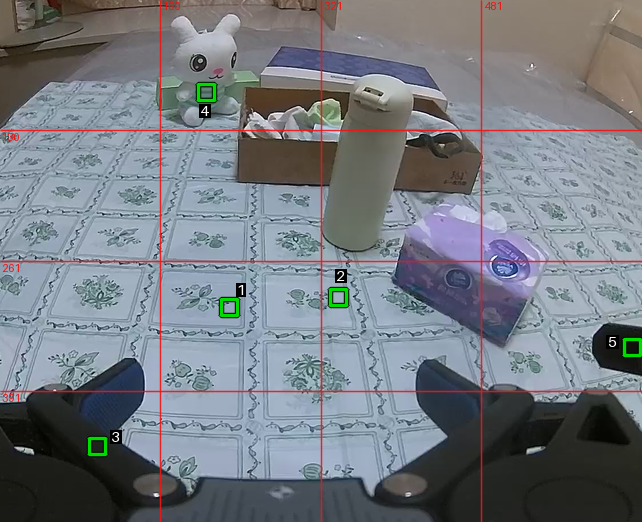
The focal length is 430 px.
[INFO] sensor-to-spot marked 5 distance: 14 cm.
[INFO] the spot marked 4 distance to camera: 65 cm.
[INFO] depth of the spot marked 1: 37 cm.
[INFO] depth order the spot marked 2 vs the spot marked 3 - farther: The spot marked 2.
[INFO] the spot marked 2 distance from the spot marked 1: 10 cm.
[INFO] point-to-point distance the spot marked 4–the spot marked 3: 68 cm.
